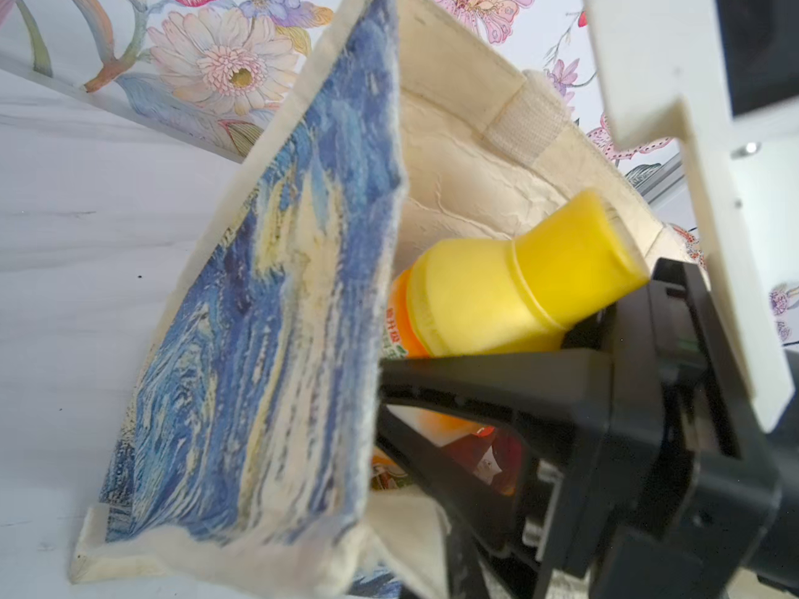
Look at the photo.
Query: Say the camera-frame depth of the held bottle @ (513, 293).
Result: Roughly 10.9 cm.
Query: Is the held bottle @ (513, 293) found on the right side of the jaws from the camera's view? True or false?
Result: True.
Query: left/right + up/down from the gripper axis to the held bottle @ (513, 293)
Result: Right by 1.7 cm, then up by 4.4 cm.
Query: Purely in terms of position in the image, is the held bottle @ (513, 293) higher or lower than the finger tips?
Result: Higher.
